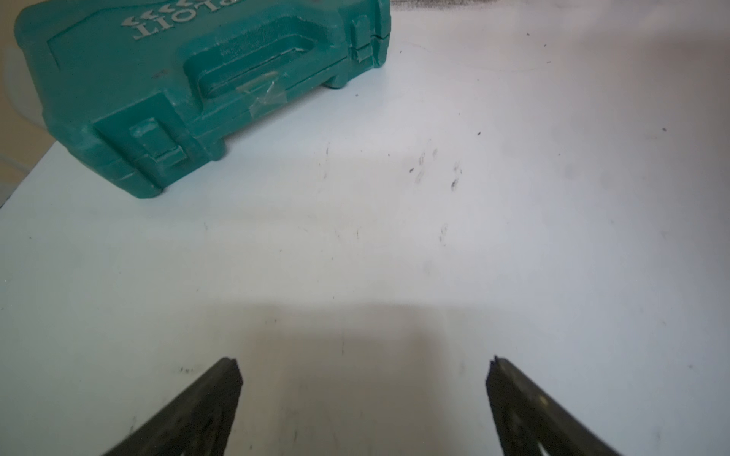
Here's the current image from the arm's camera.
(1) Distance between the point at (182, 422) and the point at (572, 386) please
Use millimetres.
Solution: 157 mm
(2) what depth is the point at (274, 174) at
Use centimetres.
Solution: 18.6 cm
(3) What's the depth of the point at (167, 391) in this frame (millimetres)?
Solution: 123 mm
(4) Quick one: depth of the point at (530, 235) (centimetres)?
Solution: 15.8 cm
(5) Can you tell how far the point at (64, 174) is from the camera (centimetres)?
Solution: 18.9 cm
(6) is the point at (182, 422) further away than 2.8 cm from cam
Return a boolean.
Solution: true
